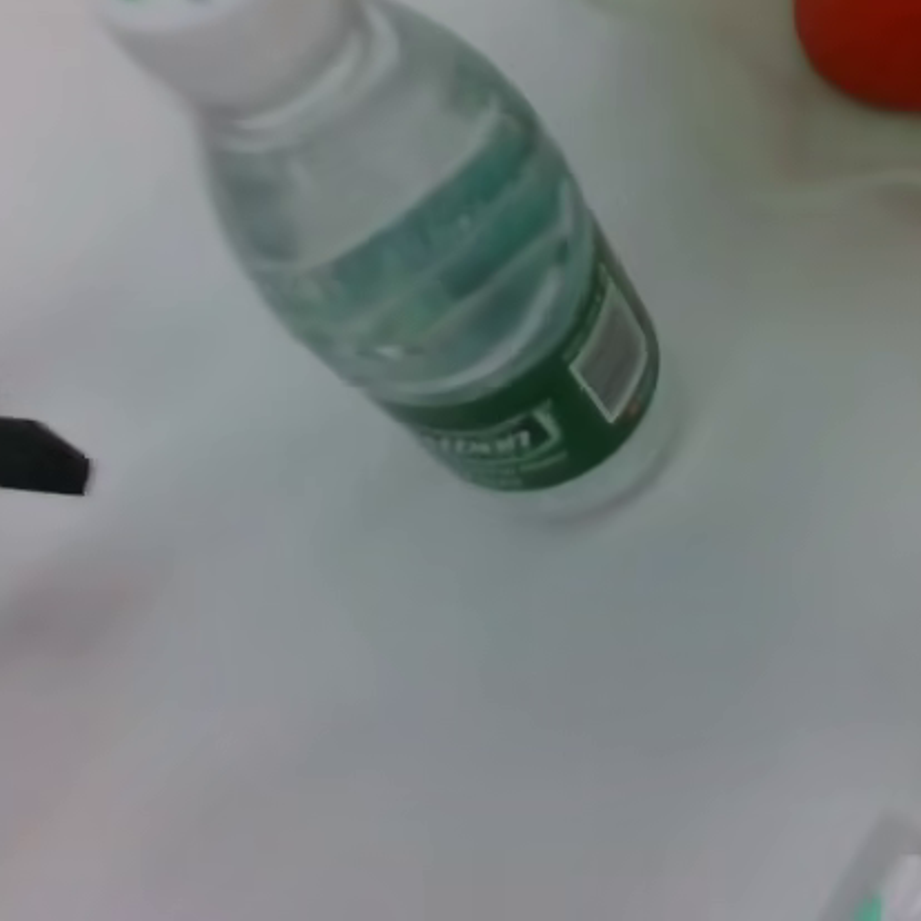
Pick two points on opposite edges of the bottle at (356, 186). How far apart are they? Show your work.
True size: about 5.4 cm
Opposite edges: (241, 263), (508, 85)
Size in the image = sqrt((508 - 241)^2 + (263 - 85)^2) = 321 px
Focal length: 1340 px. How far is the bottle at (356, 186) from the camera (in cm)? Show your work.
Depth = focal length * true size / size in the image = 1340 * 5.4 / 321 = 22.5 cm
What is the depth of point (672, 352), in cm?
33.3
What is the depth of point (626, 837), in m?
0.289
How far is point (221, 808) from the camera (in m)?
0.317
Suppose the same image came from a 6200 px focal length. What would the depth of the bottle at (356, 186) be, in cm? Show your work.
Depth = focal length * true size / size in the image = 6200 * 5.4 / 321 = 104.3 cm
